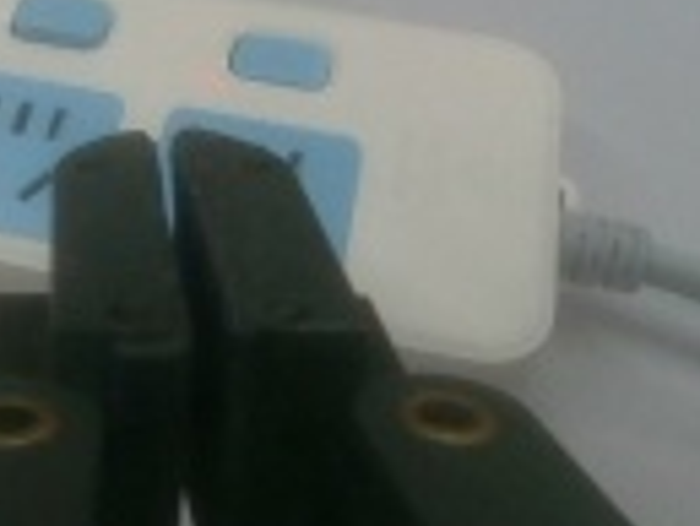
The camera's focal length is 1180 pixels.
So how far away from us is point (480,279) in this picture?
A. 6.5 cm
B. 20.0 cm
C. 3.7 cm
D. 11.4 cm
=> B. 20.0 cm
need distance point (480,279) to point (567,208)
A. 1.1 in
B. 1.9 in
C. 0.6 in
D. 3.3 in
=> A. 1.1 in
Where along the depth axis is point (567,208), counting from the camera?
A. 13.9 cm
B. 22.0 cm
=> B. 22.0 cm
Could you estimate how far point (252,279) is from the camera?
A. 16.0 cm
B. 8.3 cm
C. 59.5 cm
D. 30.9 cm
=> B. 8.3 cm
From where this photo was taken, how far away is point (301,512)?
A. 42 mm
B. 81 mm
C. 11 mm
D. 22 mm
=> B. 81 mm
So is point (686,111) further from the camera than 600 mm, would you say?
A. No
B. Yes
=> A. No
